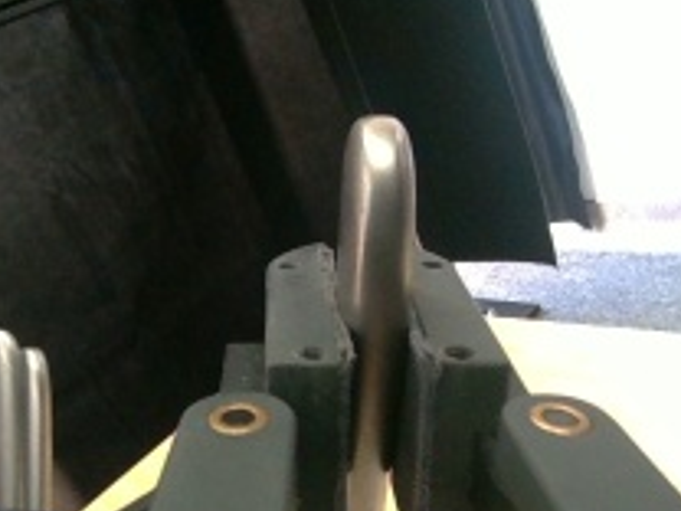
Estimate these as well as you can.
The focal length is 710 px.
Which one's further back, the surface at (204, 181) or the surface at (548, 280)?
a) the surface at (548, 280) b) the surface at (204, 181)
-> a
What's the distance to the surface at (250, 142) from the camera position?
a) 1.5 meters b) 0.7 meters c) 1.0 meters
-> a
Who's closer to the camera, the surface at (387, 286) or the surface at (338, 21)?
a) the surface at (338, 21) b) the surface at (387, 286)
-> b
